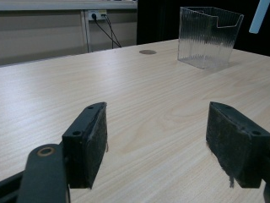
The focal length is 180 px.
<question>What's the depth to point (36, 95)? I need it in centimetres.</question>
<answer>28 cm</answer>
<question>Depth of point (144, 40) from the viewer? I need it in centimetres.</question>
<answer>160 cm</answer>
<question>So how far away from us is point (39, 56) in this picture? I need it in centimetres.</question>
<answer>153 cm</answer>
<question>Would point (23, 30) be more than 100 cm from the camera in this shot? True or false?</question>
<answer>true</answer>
